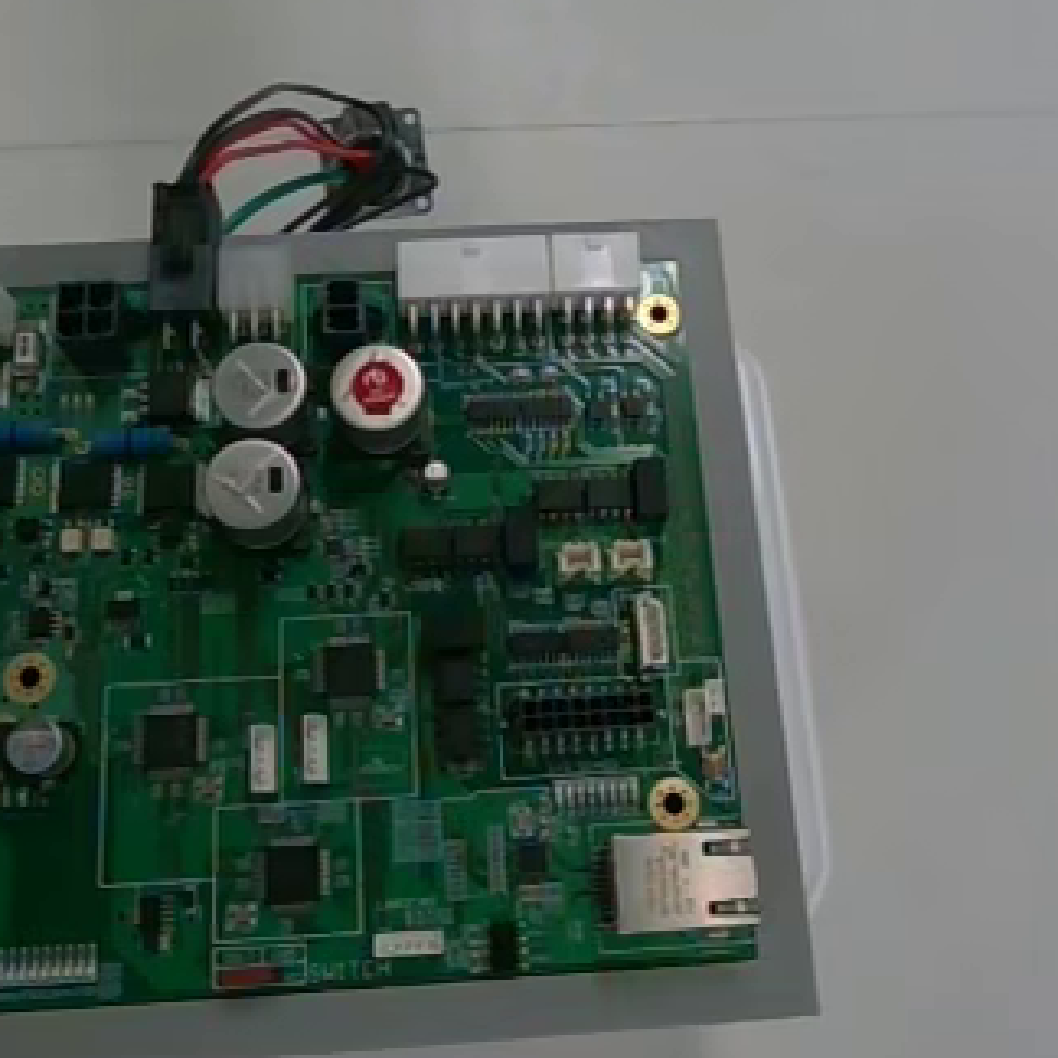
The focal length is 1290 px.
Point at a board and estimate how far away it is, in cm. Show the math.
Position in the image: (504, 684)
Edges: (224, 320), (268, 992)
Size in the image = √((268 − 224)² + (992 − 320)²) = 673 px
Real size ≈ 13.0 cm
Distance = focal length × real size ÷ size in the image = 1290 × 13.0 ÷ 673 = 24.9 cm
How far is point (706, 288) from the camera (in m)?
0.28
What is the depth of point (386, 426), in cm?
24.6
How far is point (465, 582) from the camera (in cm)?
25.3
